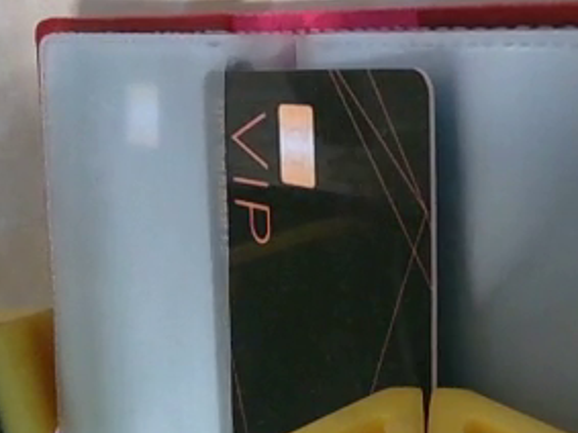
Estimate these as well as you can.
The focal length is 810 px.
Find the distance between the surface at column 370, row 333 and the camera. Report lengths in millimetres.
106 millimetres.
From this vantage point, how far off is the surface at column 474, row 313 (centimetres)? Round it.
10 centimetres.
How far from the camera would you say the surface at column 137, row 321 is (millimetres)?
150 millimetres.
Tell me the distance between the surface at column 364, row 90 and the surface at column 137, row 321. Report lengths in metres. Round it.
0.07 metres.
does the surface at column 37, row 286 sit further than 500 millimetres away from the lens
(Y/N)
N.
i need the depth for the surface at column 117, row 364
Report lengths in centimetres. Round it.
16 centimetres.
